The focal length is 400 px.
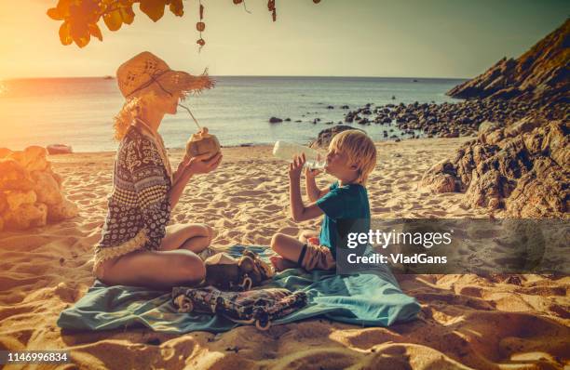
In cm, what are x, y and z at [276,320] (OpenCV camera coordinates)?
(-6, 92, 273)

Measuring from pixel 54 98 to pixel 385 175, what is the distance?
161ft

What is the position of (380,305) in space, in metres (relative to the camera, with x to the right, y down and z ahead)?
(0.66, 0.84, 2.79)

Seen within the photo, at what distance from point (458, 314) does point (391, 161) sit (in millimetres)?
6493

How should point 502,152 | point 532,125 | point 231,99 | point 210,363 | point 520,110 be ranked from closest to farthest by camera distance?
point 210,363, point 502,152, point 532,125, point 520,110, point 231,99

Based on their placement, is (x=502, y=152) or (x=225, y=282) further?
(x=502, y=152)

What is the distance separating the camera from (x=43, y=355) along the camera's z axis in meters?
2.38

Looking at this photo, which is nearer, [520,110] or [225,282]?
[225,282]

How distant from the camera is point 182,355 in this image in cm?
242

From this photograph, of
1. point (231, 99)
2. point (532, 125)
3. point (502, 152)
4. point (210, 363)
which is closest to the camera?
point (210, 363)

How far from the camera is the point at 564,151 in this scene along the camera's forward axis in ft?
16.4

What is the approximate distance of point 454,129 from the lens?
56.1 feet

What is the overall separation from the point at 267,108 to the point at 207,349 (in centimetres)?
3293

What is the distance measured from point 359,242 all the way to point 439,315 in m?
0.88

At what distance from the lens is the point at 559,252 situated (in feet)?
12.5

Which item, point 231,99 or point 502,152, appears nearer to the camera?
point 502,152

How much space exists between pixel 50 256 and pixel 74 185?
3.50 metres

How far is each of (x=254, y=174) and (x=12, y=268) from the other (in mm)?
4635

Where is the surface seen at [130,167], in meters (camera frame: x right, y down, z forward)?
(-1.13, -0.13, 2.97)

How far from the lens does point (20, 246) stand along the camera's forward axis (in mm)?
4305

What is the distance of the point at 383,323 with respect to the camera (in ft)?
8.70

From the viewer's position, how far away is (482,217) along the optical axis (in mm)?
4938

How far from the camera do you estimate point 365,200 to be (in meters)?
3.38
